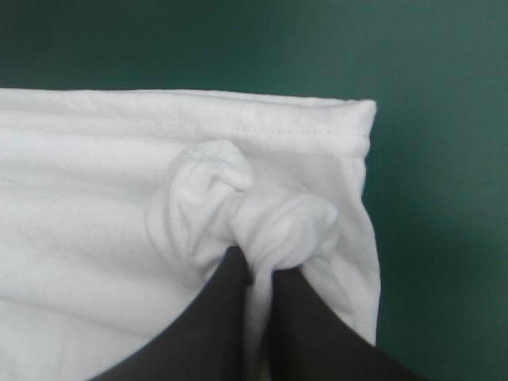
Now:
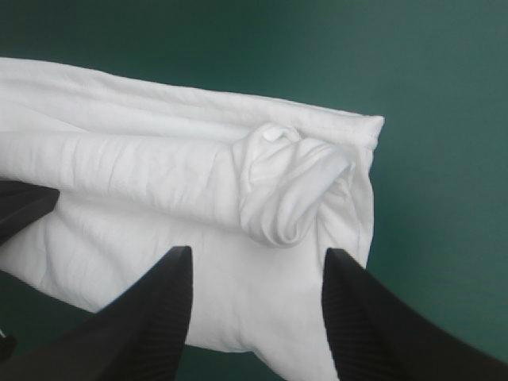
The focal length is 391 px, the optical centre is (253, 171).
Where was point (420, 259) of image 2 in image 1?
[460, 315]
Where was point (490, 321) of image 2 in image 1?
out of view
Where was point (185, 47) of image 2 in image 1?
[81, 31]
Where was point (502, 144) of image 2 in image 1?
out of view
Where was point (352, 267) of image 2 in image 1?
on the gripper
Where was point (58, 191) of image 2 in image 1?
out of view
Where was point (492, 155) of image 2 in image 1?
out of view
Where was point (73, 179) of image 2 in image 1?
out of view
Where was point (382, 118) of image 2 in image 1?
[372, 104]
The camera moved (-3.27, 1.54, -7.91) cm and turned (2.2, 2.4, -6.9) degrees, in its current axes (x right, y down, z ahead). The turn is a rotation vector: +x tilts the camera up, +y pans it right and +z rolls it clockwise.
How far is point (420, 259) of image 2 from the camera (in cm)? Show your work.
In image 1: (460, 315)
Lens distortion: small
Without the rotation = (460, 315) rotated by (-2.2, -2.4, 6.9) degrees = (423, 352)
Shift in y = 352 - 259 = 93 px
Pixels from centre = 352 - 171 = 181 px
Depth = (focal length · move down - pixels from centre · move ahead) / shift = (391 · 1.54 - 181 · (-7.91)) / 93 = (602.14 - (-1431.71)) / 93 = 2033.85 / 93 = 21.9 cm
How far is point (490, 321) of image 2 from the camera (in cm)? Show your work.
In image 1: out of view, so can't triangulate
Estimated depth ≈ 21.2 cm
